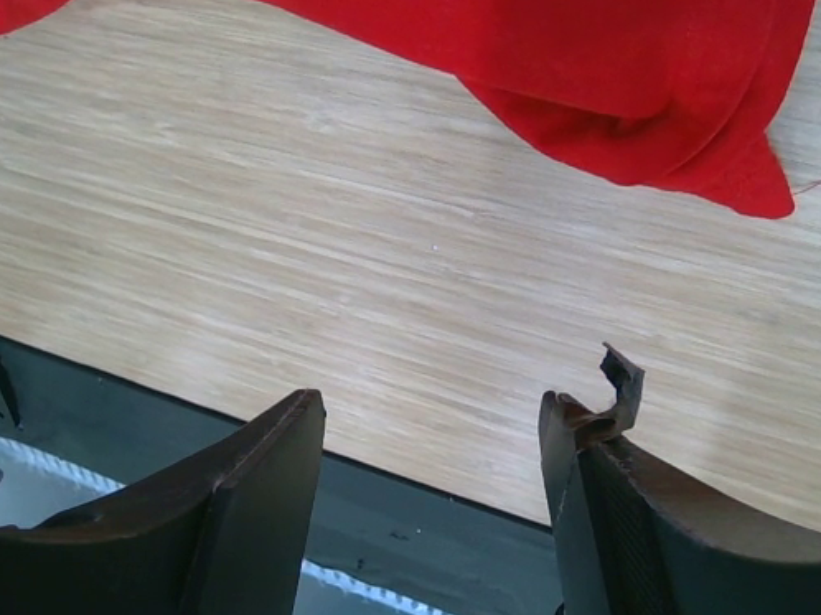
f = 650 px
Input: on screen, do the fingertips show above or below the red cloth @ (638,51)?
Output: below
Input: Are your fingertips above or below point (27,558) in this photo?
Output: above
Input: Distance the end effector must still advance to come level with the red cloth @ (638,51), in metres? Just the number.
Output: 0.083
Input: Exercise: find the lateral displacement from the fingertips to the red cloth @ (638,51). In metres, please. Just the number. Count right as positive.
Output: 0.055
